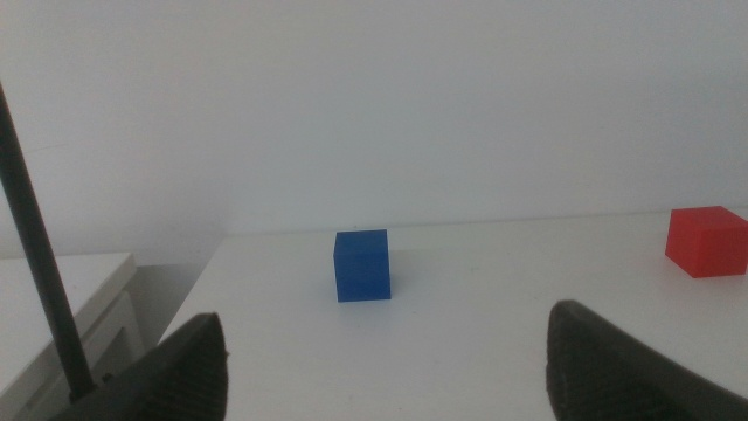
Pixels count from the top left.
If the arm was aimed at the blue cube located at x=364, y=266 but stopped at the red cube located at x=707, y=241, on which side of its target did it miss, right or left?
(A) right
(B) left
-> (A)
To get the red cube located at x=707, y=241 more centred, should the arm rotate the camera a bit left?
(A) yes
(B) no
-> (B)
